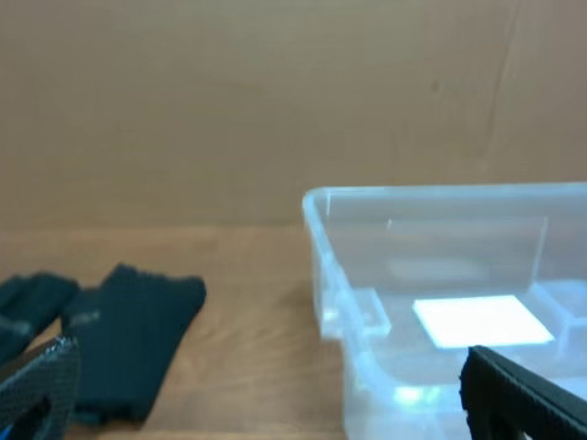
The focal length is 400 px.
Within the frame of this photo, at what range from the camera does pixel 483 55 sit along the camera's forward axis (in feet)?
1.925

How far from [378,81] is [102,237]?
48.0 cm

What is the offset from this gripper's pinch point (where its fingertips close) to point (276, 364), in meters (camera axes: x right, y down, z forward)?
(-0.010, 0.108, 0.294)

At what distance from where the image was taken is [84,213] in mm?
619

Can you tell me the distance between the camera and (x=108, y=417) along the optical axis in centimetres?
31.6

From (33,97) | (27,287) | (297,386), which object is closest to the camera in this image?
(297,386)

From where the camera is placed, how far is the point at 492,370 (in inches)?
3.35

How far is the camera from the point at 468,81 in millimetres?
600

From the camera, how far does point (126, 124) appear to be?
1.853 ft

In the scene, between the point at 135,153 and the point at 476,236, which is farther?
the point at 135,153

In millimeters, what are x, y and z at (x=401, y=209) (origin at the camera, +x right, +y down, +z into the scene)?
(117, -11, 442)

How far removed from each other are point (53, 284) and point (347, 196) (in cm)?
35.9

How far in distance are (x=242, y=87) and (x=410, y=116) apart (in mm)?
255

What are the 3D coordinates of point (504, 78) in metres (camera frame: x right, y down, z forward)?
(0.312, -0.210, 0.606)

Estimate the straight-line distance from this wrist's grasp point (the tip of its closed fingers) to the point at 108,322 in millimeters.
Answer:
333

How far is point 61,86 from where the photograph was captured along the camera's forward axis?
53.2 centimetres

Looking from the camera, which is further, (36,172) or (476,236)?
(36,172)

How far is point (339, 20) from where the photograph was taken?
540 millimetres

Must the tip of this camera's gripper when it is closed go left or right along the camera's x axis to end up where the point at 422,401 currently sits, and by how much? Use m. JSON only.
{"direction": "right", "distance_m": 0.071}

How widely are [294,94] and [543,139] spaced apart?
1.343 ft

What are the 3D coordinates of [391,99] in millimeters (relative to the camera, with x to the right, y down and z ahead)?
(144, -178, 595)

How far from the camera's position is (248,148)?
60.2cm

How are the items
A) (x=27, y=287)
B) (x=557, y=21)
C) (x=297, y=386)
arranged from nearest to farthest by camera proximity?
(x=297, y=386) < (x=27, y=287) < (x=557, y=21)

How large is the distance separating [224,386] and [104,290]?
6.83 inches

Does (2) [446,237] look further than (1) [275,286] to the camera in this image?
No

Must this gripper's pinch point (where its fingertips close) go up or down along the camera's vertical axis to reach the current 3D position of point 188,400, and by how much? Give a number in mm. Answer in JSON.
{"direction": "down", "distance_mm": 127}

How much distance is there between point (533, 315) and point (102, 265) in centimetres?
53.9
